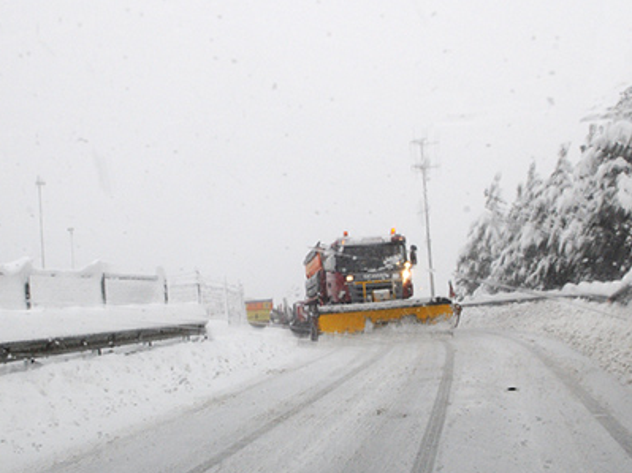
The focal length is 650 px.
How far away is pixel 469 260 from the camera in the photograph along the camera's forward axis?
47.7m

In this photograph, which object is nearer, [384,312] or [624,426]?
[624,426]

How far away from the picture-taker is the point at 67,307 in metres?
10.2

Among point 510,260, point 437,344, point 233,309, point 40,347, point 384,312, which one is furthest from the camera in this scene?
point 510,260

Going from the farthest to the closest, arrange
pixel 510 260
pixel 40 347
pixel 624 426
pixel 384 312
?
1. pixel 510 260
2. pixel 384 312
3. pixel 40 347
4. pixel 624 426

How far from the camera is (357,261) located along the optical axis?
69.4 feet

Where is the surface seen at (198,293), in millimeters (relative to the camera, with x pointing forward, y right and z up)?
(18917, -3439, -1671)

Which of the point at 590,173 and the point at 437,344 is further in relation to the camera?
the point at 590,173

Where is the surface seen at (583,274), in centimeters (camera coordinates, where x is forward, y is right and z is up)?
(2933, 1172, -167)

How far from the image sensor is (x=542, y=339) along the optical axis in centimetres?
1414

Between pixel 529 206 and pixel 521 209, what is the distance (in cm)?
320

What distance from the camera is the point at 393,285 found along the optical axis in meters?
21.1

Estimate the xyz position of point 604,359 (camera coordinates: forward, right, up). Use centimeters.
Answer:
(959, 412, -177)

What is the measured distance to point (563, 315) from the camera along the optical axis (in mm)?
16902

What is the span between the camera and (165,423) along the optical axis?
7.37m

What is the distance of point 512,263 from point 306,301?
57.1 ft

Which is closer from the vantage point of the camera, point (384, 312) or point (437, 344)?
point (437, 344)

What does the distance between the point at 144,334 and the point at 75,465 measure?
21.3ft

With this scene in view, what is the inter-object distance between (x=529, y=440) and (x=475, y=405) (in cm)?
153

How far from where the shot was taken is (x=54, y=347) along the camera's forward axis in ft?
30.5

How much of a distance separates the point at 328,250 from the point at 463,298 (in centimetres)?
2809

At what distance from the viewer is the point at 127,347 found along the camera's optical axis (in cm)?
1173

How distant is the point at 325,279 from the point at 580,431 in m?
17.1
